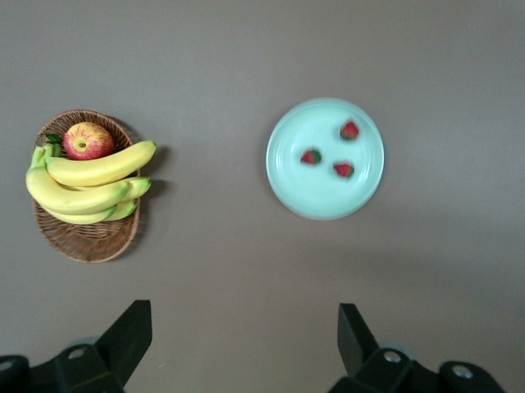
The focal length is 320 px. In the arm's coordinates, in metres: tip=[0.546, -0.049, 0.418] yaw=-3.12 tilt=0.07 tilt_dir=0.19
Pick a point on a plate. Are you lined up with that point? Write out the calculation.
Plate: at (310, 190)
Going straight down, the gripper lands at: (276, 210)
Offset right in the image ~ 0.062 m
Offset up in the image ~ 0.037 m
Image right, in the arm's axes = (cos(yaw), sin(yaw)) = (cos(-3.12), sin(-3.12)) = (-1.000, -0.022)
Image up, in the arm's axes = (-sin(yaw), cos(yaw)) = (0.022, -1.000)
Move = offset right * image right + offset up * image up = 0.062 * (-1.000, -0.022) + 0.037 * (0.022, -1.000) = (-0.061, -0.038) m
New position = tip + move = (0.546, -0.049) + (-0.061, -0.038) = (0.485, -0.087) m
Distance to move = sqrt((-0.061)**2 + (-0.038)**2) = 0.072 m
Lined up (within 0.02 m)? 0.072 >= 0.02, so no
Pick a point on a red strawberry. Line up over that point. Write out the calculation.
Red strawberry: at (349, 133)
Going straight down, the gripper lands at: (276, 210)
Offset right in the image ~ 0.126 m
Offset up in the image ~ 0.133 m
Image right, in the arm's axes = (cos(yaw), sin(yaw)) = (cos(-3.12), sin(-3.12)) = (-1.000, -0.022)
Image up, in the arm's axes = (-sin(yaw), cos(yaw)) = (0.022, -1.000)
Move = offset right * image right + offset up * image up = 0.126 * (-1.000, -0.022) + 0.133 * (0.022, -1.000) = (-0.123, -0.136) m
New position = tip + move = (0.546, -0.049) + (-0.123, -0.136) = (0.423, -0.185) m
Distance to move = sqrt((-0.123)**2 + (-0.136)**2) = 0.183 m
Lined up before the move (within 0.02 m)? 0.183 >= 0.02, so no
